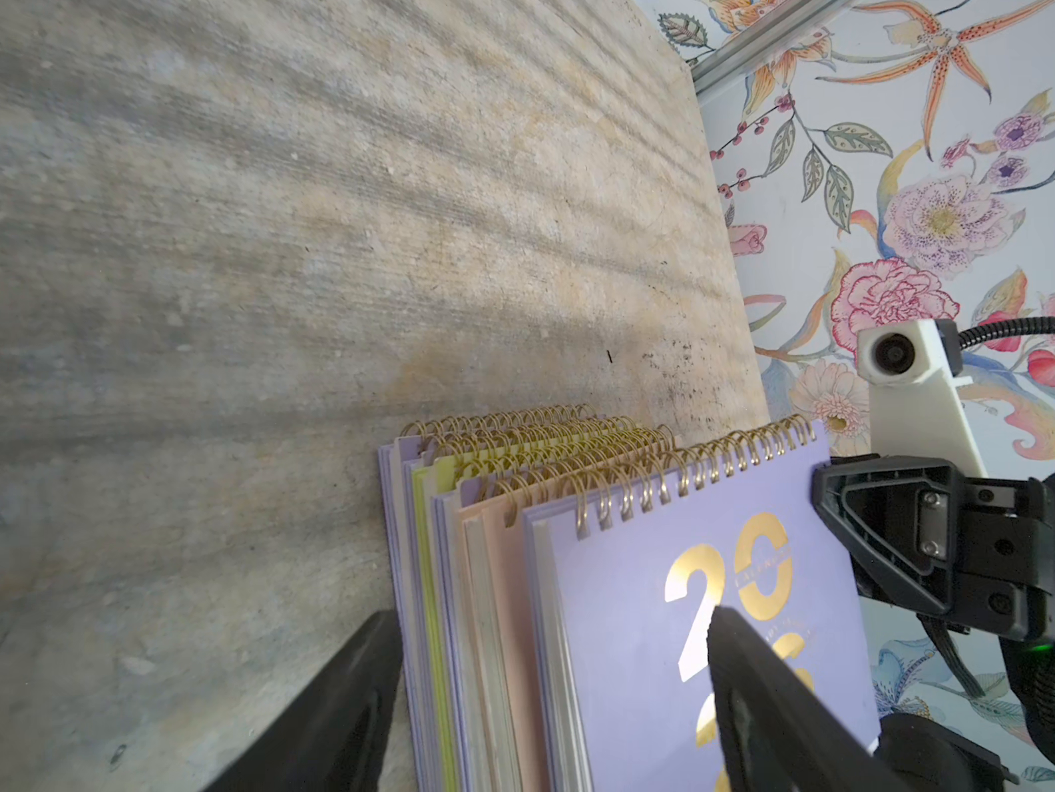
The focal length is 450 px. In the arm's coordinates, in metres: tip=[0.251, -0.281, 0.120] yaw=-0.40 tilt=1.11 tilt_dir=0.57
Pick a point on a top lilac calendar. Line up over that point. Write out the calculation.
Top lilac calendar: pixel (685, 546)
Spot straight below the gripper: (331, 605)
Error right in the image ≈ 0.070 m
Error up in the image ≈ 0.019 m
Image right, in the arm's axes = (cos(yaw), sin(yaw)) = (cos(-0.40), sin(-0.40)) = (0.921, -0.389)
Image up, in the arm's axes = (-sin(yaw), cos(yaw)) = (0.389, 0.921)
Move = error right × image right + error up × image up = 0.070 × (0.921, -0.389) + 0.019 × (0.389, 0.921) = (0.072, -0.010) m
Goal = tip + move = (0.251, -0.281) + (0.072, -0.010) = (0.323, -0.291) m
Distance to move = √(0.072² + (-0.010)²) = 0.073 m
Lined up before the move (within 0.02 m)? 0.073 ≥ 0.02, so no
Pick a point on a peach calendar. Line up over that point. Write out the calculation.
Peach calendar: pixel (505, 581)
Spot straight below the gripper: (331, 605)
Error right in the image ≈ 0.023 m
Error up in the image ≈ 0.009 m
Image right, in the arm's axes = (cos(yaw), sin(yaw)) = (cos(-0.40), sin(-0.40)) = (0.921, -0.389)
Image up, in the arm's axes = (-sin(yaw), cos(yaw)) = (0.389, 0.921)
Move = error right × image right + error up × image up = 0.023 × (0.921, -0.389) + 0.009 × (0.389, 0.921) = (0.025, -0.001) m
Goal = tip + move = (0.251, -0.281) + (0.025, -0.001) = (0.276, -0.282) m
Distance to move = √(0.025² + (-0.001)²) = 0.025 m
Lined up before the move (within 0.02 m)? 0.025 ≥ 0.02, so no
